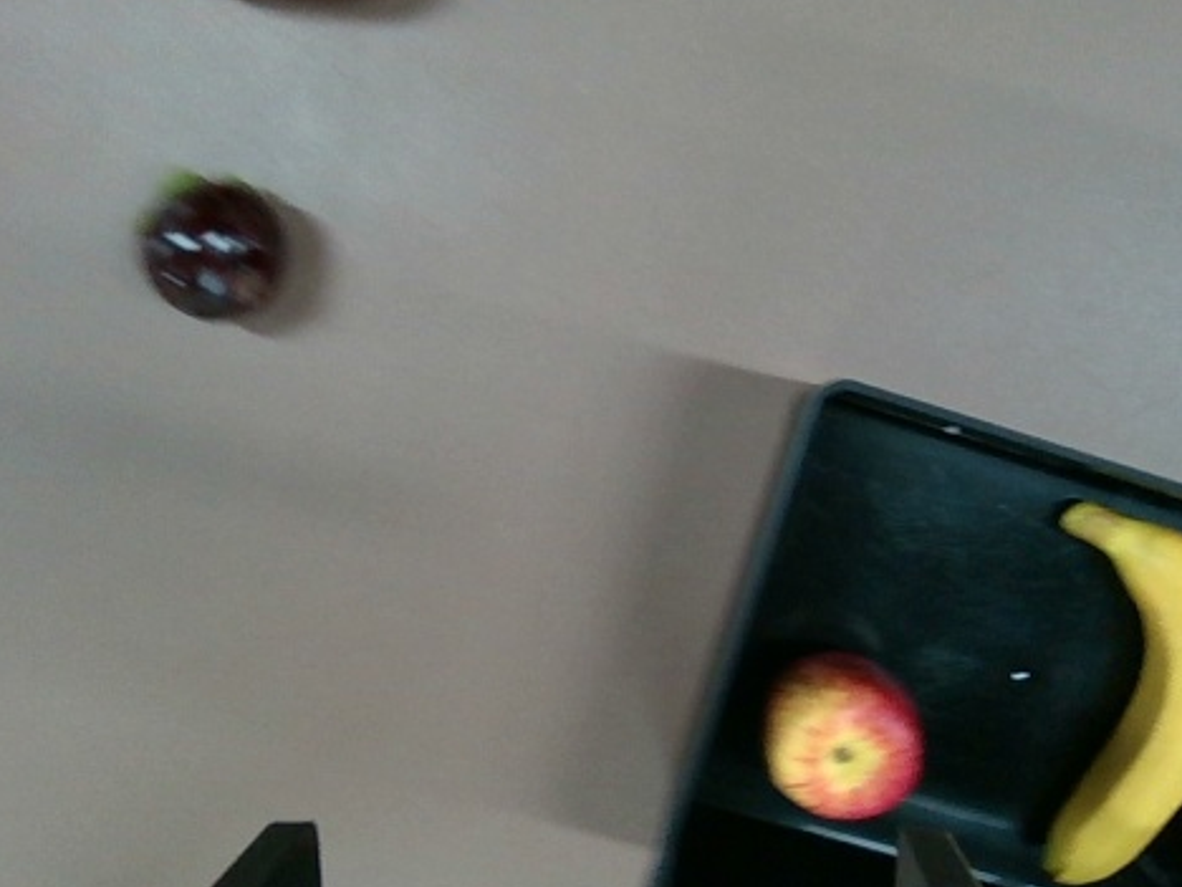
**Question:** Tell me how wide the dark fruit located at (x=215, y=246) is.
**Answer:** It's about 5.8 cm across.

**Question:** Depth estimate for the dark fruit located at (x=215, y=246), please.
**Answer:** About 40.7 cm.

